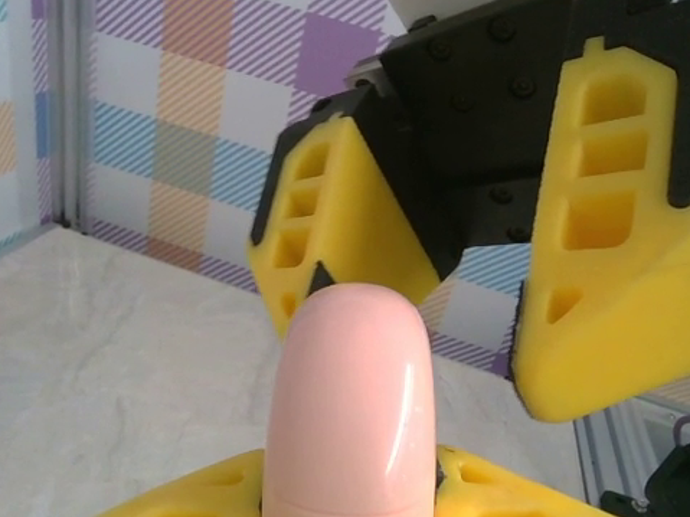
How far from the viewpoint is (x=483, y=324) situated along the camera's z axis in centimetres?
75.9

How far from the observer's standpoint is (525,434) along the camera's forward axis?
24.26 inches

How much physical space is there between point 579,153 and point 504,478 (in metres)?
0.055

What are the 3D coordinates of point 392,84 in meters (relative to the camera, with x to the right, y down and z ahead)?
(0.013, -0.047, 0.153)

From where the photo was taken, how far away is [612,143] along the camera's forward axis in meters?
0.093

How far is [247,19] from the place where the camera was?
26.32 inches

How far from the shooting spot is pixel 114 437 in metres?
0.489

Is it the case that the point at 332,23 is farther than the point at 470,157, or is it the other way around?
the point at 332,23

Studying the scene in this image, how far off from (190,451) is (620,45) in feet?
1.587

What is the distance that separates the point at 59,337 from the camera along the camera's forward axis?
22.84 inches

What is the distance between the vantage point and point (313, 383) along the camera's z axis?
62mm

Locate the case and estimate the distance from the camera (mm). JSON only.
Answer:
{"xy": [350, 414], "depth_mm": 59}

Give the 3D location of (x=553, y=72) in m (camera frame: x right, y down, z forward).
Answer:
(0.049, -0.043, 0.132)

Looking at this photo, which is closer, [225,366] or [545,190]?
[545,190]

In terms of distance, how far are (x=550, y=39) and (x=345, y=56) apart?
1.860 feet

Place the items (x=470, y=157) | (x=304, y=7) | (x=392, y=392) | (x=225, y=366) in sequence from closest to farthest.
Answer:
(x=392, y=392), (x=470, y=157), (x=225, y=366), (x=304, y=7)

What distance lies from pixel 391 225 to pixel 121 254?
26.43 inches

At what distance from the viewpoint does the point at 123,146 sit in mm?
777
